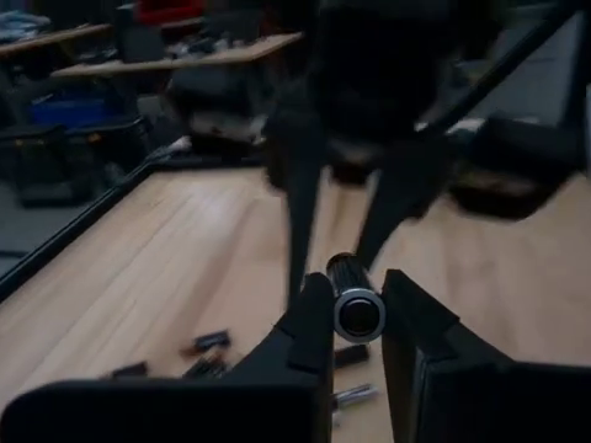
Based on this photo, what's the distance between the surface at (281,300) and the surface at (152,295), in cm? Going straight from the surface at (281,300) to the surface at (152,295) covers 15.5 cm.
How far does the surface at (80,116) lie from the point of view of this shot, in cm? The distance from the camera to the surface at (80,116) is 297.4 cm.
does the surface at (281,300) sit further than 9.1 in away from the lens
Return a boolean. True
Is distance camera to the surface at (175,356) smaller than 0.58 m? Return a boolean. True
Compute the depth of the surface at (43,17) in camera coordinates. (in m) The surface at (43,17) has a depth from the camera of 3.778 m.
